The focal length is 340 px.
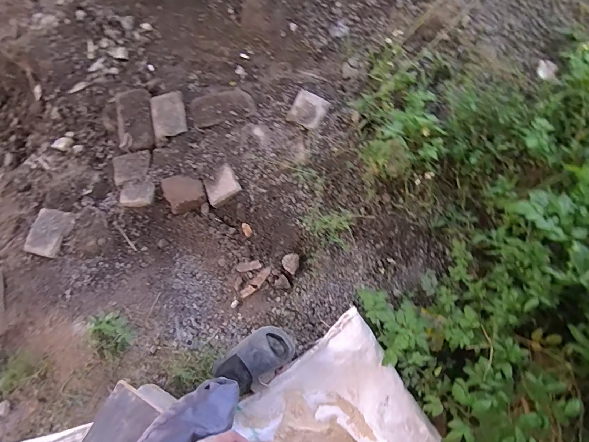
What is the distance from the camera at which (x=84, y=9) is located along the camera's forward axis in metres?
1.15

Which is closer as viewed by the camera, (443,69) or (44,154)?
(443,69)

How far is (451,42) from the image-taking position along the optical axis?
1031mm

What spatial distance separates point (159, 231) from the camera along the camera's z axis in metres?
1.06

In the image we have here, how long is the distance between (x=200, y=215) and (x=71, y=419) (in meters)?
0.67

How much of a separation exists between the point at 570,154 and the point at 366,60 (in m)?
0.65

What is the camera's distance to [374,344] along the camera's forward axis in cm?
85.5

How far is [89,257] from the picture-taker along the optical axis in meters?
1.02

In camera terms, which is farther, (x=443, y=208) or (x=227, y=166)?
(x=227, y=166)

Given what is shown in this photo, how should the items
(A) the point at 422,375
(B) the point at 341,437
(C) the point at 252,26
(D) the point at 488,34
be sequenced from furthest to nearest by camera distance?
(C) the point at 252,26 > (D) the point at 488,34 > (B) the point at 341,437 > (A) the point at 422,375

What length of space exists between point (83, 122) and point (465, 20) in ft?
4.18

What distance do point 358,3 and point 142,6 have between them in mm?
731

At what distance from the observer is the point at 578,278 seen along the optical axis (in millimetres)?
563

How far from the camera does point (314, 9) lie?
44.90 inches

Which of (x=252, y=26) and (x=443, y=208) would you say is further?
(x=252, y=26)

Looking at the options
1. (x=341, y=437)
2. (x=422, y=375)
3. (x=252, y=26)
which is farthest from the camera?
(x=252, y=26)

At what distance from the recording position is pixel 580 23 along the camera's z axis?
93.3cm

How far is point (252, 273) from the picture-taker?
1011 millimetres

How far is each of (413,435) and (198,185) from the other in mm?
894

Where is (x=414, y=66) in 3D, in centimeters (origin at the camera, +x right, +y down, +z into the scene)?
(38.0, -48.6, 105.3)

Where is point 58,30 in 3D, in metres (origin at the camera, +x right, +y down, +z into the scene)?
(-0.795, -0.642, 1.152)

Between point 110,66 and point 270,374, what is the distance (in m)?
1.13

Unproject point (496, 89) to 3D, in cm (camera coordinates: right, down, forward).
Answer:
(56.3, -36.5, 92.7)
